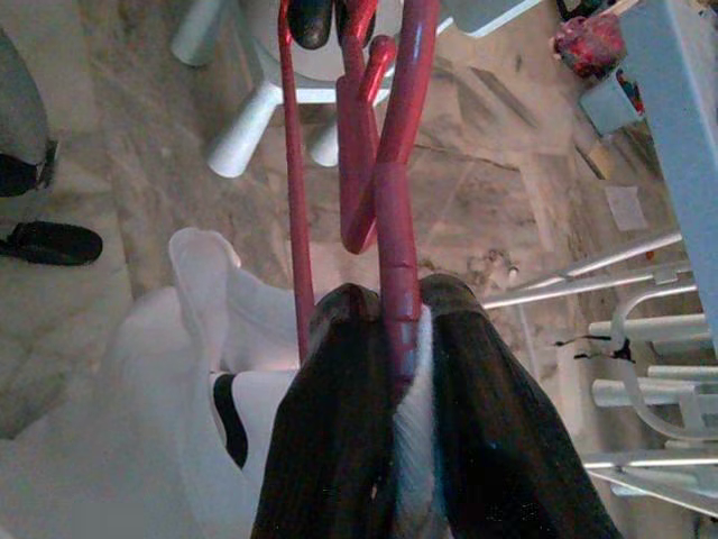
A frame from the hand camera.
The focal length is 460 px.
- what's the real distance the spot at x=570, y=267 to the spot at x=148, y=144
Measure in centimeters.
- 83.7 cm
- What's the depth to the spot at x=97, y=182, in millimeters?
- 799 mm
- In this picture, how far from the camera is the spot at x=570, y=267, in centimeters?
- 85.6 cm
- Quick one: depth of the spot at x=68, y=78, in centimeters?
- 82.8 cm
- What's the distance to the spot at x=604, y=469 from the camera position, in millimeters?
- 824 mm
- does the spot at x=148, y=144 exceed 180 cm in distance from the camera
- No
